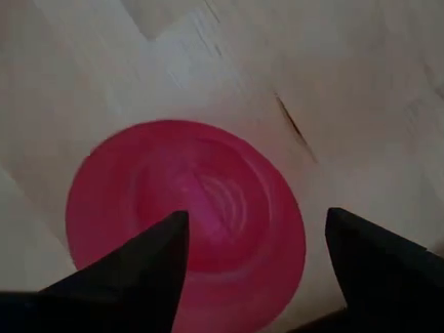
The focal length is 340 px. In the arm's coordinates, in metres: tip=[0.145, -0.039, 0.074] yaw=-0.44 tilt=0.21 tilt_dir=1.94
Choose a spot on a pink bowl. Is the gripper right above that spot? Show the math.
Pink bowl: pixel (237, 221)
Spot straight below the gripper: (264, 166)
Gap right in the picture ≈ -0.014 m
Gap up in the picture ≈ -0.031 m
Picture right, in the arm's axes = (cos(yaw), sin(yaw)) = (cos(-0.44), sin(-0.44)) = (0.905, -0.426)
Picture up, in the arm's axes = (-sin(yaw), cos(yaw)) = (0.426, 0.905)
Move = gap right × picture right + gap up × picture up = -0.014 × (0.905, -0.426) + (-0.031) × (0.426, 0.905) = (-0.026, -0.022) m
New position = tip + move = (0.145, -0.039) + (-0.026, -0.022) = (0.119, -0.061) m
Distance to move = √((-0.026)² + (-0.022)²) = 0.034 m
Lined up (within 0.02 m)? 0.034 ≥ 0.02, so no
